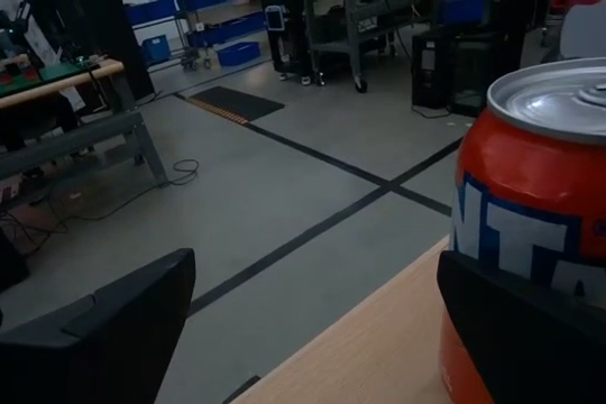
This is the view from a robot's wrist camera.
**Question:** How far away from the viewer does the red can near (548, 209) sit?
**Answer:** 8.3 cm

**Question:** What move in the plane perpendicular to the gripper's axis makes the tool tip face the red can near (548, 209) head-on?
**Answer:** Right 5.0 cm; up 2.6 cm

